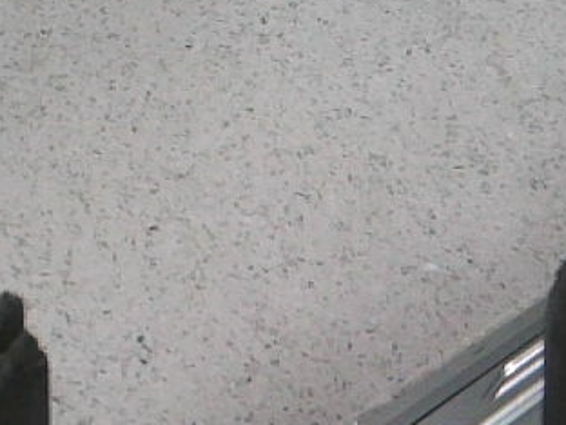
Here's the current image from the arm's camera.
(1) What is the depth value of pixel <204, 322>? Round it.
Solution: 31 centimeters
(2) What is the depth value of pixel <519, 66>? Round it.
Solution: 36 centimeters
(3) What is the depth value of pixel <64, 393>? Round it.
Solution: 30 centimeters
